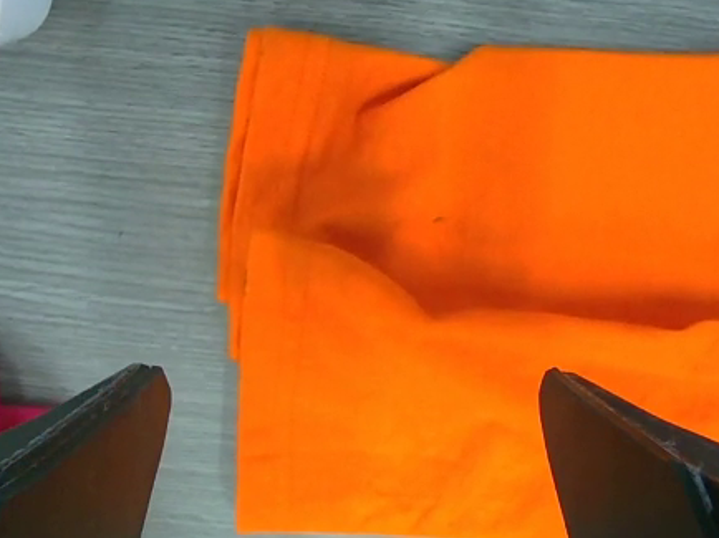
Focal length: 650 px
<question>Which way must the camera pan, left or right, for the orange cloth at pixel (640, 222) to leave the frame without ever passing the middle?
(1) left
(2) right</question>
<answer>1</answer>
<question>Which half, top or bottom, does the orange cloth at pixel (640, 222) occupy after the frame is given a three-quarter turn clockwise?
(1) bottom
(2) top</question>
<answer>2</answer>
